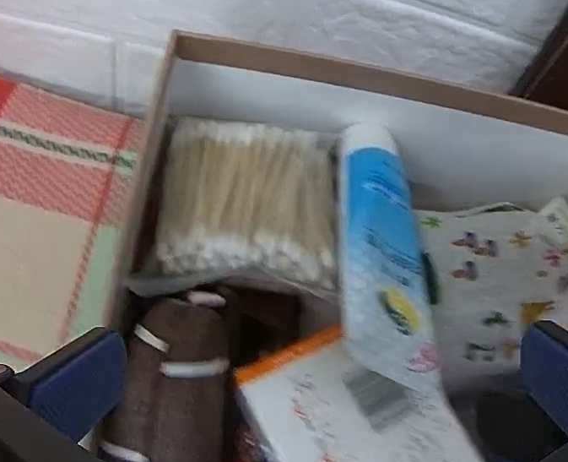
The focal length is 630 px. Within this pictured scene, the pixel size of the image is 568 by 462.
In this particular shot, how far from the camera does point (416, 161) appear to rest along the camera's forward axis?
0.311m

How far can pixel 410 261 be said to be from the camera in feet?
0.829

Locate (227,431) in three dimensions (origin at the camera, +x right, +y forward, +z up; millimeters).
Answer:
(-21, 226, -74)

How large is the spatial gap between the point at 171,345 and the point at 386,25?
0.199 meters

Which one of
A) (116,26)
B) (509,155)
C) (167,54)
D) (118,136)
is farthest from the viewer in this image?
(118,136)

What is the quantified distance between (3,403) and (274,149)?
0.652ft

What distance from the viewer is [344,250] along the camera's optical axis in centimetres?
23.7

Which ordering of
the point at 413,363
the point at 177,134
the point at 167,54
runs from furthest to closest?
the point at 177,134
the point at 167,54
the point at 413,363

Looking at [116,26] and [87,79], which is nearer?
[116,26]

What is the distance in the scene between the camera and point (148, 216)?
0.837 ft

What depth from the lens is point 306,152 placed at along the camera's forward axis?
0.903 ft

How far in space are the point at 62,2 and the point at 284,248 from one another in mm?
198

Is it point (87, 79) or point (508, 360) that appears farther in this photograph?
point (87, 79)

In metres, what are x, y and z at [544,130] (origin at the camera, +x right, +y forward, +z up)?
(0.128, 0.288, 0.048)

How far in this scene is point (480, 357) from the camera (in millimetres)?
247

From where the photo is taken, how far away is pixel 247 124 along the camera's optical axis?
0.278 m

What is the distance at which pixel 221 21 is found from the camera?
0.321 metres

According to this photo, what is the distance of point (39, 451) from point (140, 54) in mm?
308

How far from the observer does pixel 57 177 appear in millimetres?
345

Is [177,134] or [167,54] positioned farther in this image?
[177,134]

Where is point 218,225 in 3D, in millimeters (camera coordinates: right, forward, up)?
(-26, 247, 2)

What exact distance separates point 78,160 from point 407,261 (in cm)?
20.3

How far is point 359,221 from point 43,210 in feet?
0.609
